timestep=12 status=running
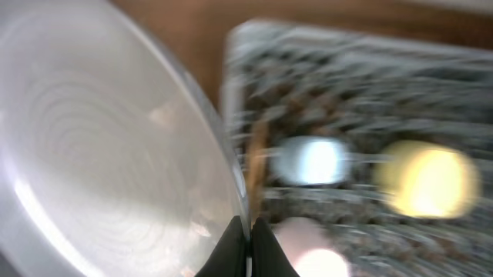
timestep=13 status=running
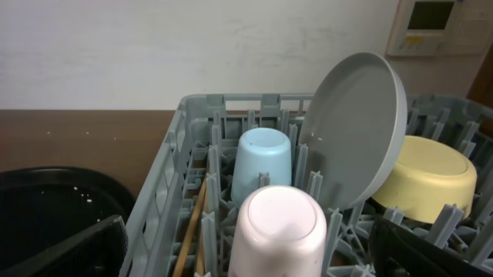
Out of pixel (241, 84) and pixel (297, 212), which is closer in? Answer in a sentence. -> Pixel (297, 212) is closer to the camera.
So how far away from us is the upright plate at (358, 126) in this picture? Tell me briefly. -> Roughly 28.4 cm from the viewpoint.
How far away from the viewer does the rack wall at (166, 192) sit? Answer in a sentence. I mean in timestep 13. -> That's 26.4 cm.
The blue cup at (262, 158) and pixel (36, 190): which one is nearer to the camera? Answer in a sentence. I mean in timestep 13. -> The blue cup at (262, 158) is in front.
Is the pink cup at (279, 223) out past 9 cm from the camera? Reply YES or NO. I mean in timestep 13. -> YES.
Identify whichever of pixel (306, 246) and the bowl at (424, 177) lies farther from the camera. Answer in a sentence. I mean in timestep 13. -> The bowl at (424, 177) lies farther out.
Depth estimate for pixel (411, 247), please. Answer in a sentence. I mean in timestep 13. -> It's 7.1 cm away.
